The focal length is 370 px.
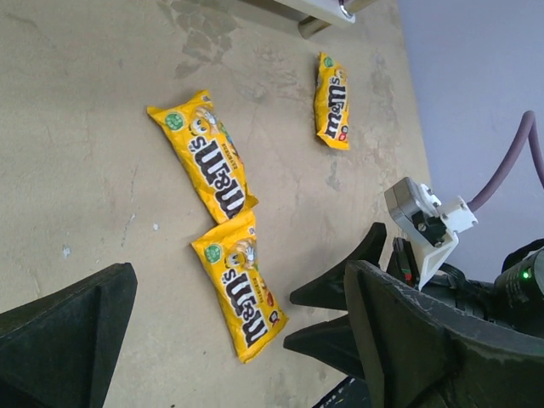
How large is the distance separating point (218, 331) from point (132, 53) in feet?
0.83

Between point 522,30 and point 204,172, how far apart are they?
650mm

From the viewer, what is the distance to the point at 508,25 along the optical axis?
2.150 ft

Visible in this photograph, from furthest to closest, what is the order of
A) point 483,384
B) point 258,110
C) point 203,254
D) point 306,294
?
point 258,110
point 306,294
point 203,254
point 483,384

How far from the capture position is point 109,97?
0.928ft

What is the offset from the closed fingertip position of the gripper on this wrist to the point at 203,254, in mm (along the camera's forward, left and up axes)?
(162, 46, -17)

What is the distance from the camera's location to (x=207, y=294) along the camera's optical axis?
325mm

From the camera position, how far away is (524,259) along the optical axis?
26.4cm

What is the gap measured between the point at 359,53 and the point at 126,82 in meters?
0.42

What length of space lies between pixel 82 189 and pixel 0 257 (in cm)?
6.7

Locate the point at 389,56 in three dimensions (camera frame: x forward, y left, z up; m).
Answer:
(0.688, -0.219, 0.275)

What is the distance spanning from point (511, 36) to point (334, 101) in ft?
1.37

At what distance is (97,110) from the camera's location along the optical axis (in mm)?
275

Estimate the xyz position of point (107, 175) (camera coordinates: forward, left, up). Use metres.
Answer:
(0.274, 0.126, 0.022)

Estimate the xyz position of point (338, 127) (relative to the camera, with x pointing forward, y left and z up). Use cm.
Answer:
(48.5, -8.7, 10.0)

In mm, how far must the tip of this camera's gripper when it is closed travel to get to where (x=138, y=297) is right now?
166

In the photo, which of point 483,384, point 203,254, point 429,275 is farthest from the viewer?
point 203,254

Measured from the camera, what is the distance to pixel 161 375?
28.4cm

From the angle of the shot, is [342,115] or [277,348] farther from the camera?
[342,115]

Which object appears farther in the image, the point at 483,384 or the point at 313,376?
the point at 313,376

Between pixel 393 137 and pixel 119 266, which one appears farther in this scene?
pixel 393 137

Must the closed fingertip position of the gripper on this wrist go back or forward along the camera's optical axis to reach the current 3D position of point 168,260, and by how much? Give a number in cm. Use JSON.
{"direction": "forward", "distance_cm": 15.5}

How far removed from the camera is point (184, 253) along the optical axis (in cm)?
31.4

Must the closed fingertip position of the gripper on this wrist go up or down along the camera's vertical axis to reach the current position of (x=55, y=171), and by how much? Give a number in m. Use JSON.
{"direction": "up", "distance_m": 0.049}

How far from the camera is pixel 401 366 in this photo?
99mm

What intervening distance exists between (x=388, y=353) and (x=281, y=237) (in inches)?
11.76

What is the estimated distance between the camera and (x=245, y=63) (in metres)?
0.40
